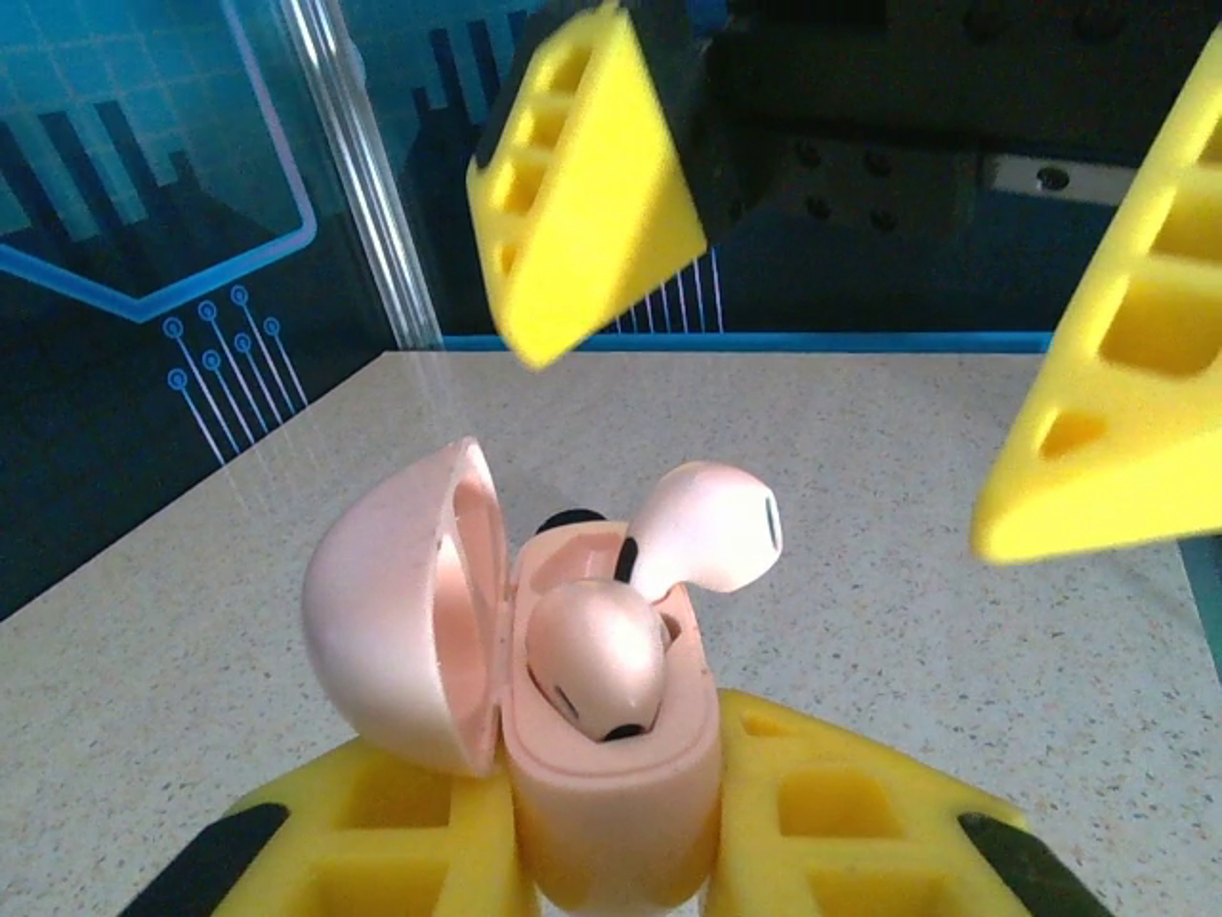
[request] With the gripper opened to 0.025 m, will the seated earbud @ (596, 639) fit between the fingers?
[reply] Yes.
